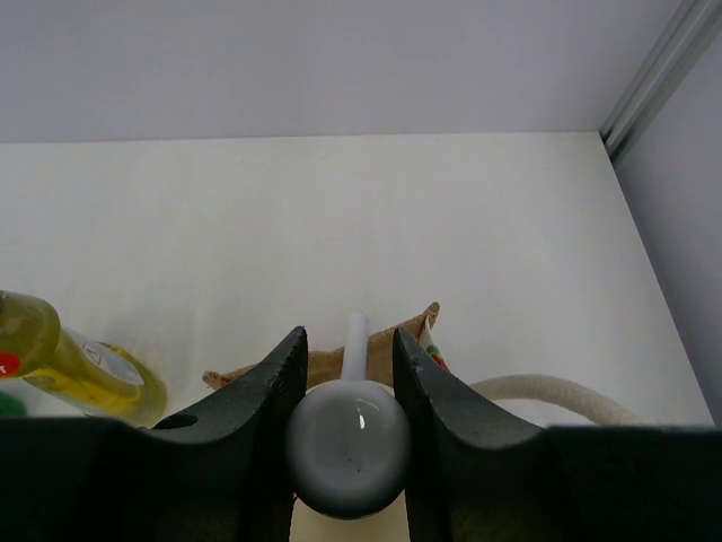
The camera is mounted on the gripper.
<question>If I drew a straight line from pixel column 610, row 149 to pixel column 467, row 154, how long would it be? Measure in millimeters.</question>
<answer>I'd say 184 millimeters.</answer>
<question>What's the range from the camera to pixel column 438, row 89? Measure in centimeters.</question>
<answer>Its depth is about 48.3 centimeters.</answer>
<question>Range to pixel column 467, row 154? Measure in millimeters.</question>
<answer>The depth is 524 millimeters.</answer>
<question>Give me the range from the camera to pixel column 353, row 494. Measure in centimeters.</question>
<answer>Estimated at 9.2 centimeters.</answer>
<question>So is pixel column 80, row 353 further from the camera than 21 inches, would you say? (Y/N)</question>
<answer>N.</answer>
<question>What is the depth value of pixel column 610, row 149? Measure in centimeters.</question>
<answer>54.3 centimeters or so.</answer>
